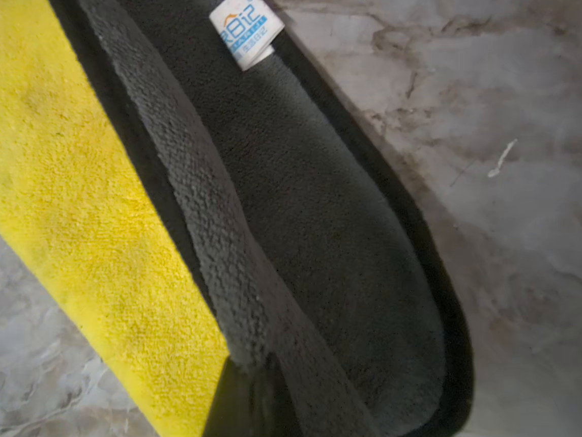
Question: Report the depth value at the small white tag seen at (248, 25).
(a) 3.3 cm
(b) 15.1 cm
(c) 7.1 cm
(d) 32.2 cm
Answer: (b)

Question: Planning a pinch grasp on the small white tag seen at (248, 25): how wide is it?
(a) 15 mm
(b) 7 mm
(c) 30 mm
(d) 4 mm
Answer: (c)

